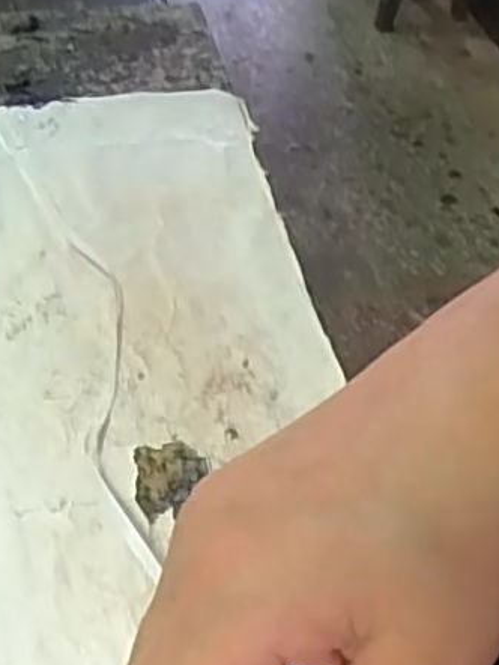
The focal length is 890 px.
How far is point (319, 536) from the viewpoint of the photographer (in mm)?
188

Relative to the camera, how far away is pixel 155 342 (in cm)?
32.9

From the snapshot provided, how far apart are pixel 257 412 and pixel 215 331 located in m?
0.041

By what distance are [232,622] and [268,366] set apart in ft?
0.496

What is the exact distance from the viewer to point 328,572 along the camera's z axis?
18.4 cm

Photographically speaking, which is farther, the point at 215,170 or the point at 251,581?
the point at 215,170

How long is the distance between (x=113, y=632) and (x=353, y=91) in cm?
179.5

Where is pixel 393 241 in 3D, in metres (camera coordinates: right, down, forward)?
(0.243, -0.155, 1.562)

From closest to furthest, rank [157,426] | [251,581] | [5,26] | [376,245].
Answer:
[251,581] → [157,426] → [5,26] → [376,245]

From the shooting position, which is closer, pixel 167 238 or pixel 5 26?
pixel 167 238

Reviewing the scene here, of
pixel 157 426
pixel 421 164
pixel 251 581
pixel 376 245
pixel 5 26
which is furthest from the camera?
pixel 421 164

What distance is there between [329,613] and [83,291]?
19.2cm

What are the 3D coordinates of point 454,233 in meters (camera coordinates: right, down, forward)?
(0.348, -0.168, 1.574)

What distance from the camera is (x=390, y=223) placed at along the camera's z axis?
1591 millimetres

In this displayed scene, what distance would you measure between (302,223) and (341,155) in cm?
22.5

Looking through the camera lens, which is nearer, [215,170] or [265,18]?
[215,170]

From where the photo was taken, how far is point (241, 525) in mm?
194

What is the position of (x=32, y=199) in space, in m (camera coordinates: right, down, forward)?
(-0.092, -0.057, 0.375)

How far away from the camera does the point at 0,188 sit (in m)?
0.378

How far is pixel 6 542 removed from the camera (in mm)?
267

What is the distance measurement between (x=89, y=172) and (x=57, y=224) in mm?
42

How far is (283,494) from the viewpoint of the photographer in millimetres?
197

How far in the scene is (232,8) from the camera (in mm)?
2137
